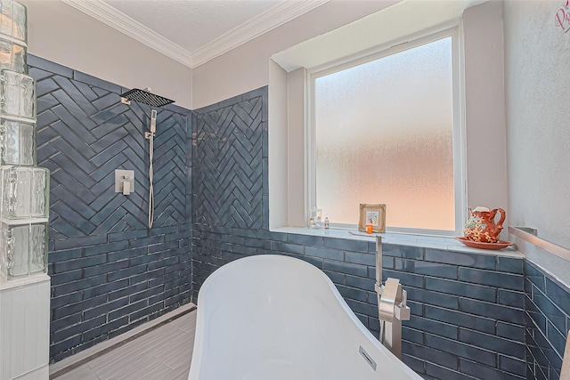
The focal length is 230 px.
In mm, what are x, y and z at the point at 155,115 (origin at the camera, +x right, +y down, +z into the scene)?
(-1130, -652, 2043)

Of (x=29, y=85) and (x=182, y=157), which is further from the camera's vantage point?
(x=182, y=157)

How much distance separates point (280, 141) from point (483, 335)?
1.82 meters

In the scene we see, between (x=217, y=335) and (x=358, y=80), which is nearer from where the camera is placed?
(x=217, y=335)

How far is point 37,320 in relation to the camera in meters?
1.12

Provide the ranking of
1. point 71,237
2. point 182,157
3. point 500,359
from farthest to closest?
point 182,157 > point 71,237 > point 500,359

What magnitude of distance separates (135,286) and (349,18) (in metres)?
2.64

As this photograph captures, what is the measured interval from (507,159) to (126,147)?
2.66 meters

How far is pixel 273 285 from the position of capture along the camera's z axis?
5.41 feet

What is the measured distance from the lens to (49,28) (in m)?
1.56

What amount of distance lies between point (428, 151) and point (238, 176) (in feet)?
5.01

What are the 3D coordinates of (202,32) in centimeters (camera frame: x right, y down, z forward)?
(-72, -138, 205)

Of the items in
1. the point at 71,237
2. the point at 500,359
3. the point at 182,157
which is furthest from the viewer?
the point at 182,157

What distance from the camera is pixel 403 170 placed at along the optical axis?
1711 millimetres

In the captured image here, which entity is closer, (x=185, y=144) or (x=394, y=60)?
(x=394, y=60)

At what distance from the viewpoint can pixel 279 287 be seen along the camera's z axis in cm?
164

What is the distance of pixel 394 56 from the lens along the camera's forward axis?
178 cm

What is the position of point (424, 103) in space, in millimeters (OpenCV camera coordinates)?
(989, -613, 1663)

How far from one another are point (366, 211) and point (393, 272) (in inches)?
19.7

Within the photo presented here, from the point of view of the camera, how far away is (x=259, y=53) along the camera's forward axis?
2020mm

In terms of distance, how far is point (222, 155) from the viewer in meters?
2.25

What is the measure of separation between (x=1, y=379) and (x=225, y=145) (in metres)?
1.86

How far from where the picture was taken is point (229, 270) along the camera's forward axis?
1594mm
